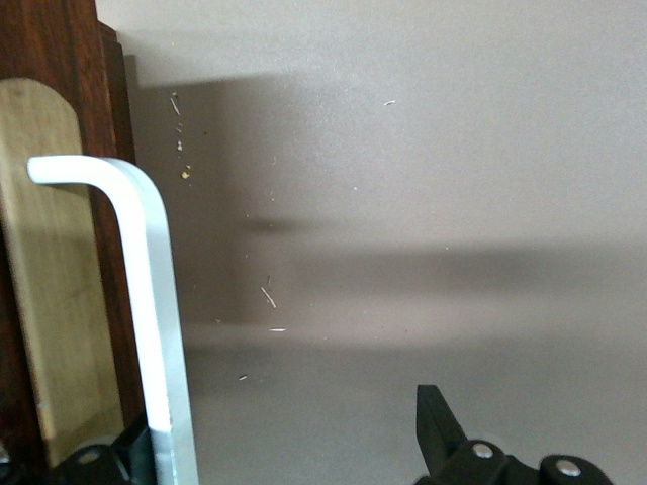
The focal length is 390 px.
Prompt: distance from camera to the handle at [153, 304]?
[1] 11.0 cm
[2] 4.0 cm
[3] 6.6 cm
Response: [1] 11.0 cm

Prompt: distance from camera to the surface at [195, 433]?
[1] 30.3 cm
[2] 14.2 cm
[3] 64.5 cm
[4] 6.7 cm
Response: [1] 30.3 cm

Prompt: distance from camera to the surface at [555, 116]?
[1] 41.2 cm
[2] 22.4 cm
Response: [2] 22.4 cm

